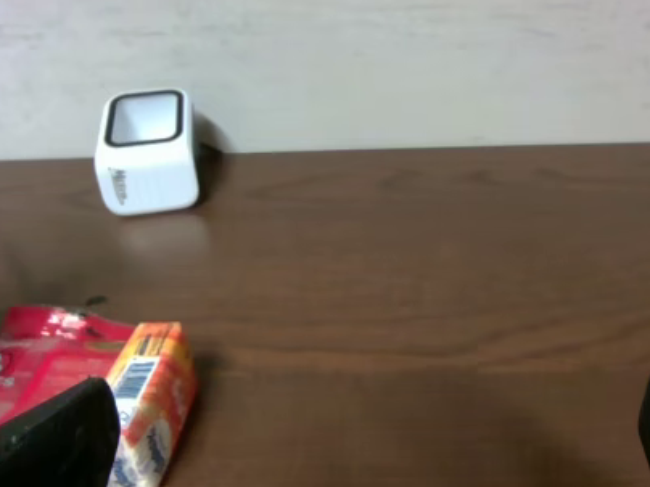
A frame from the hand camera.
Query: Distance of the packet at (13, 373) from the gripper fingertips?
A: 11 inches
B: 18 inches
C: 4 inches
D: 7 inches
Result: A
